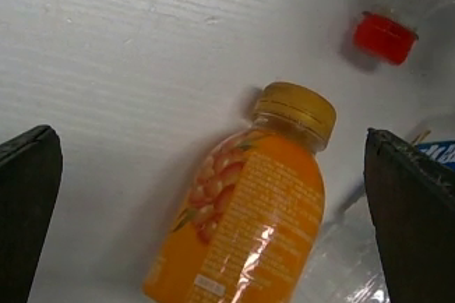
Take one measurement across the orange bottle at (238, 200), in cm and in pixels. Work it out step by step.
True size ~ 5.9 cm
Edge pixels: (195, 180), (314, 237)
Size in pixels = sqrt((314 - 195)**2 + (237 - 180)**2) = 132 px
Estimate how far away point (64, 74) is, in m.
0.257
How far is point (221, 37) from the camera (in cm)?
28.1
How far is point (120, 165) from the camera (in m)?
0.269
